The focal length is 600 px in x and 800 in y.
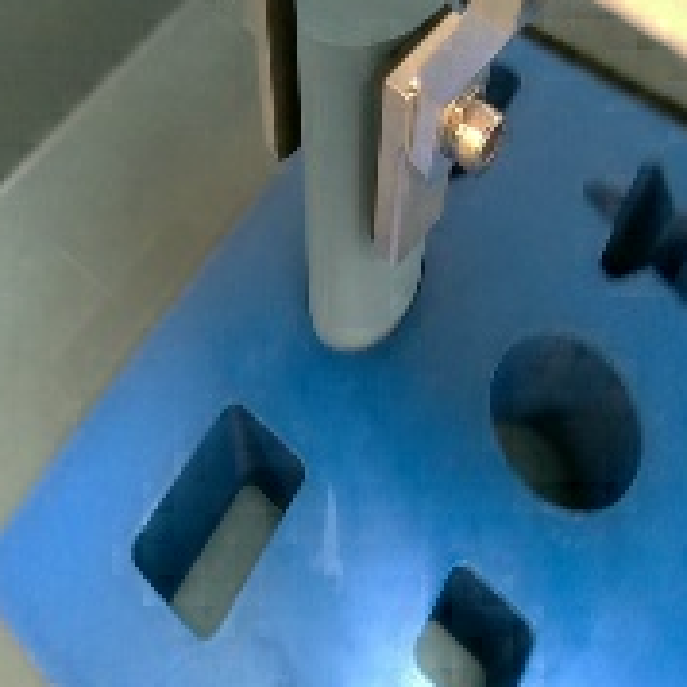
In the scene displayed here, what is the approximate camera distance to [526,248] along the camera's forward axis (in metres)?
0.199

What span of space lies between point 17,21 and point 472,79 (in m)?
0.227

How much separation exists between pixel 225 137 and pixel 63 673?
19.1 cm

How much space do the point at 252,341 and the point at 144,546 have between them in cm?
5.3

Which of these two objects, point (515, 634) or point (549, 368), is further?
point (549, 368)

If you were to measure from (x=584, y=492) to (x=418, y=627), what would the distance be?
0.291 ft

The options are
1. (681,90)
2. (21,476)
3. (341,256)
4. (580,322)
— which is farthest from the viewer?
(681,90)

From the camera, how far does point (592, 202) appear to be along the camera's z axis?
0.701ft

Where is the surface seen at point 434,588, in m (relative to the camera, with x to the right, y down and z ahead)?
(0.023, 0.047, 0.157)

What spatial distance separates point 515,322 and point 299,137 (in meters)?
0.082

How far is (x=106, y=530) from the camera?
15.9 cm

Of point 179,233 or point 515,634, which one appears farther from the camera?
point 179,233

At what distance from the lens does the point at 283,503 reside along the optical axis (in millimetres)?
206

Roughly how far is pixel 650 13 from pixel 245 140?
9.26 inches

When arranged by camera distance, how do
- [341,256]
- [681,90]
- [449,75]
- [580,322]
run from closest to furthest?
[449,75] < [341,256] < [580,322] < [681,90]

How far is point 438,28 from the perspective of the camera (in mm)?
107

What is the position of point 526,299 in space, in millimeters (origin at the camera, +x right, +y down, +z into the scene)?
(58, -11, 192)

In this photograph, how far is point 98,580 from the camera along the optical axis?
0.154m

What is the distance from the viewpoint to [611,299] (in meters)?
0.193

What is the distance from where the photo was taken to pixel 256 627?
0.496ft

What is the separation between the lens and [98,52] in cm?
28.4

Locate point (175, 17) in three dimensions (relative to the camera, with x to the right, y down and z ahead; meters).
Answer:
(-0.090, -0.132, 0.313)
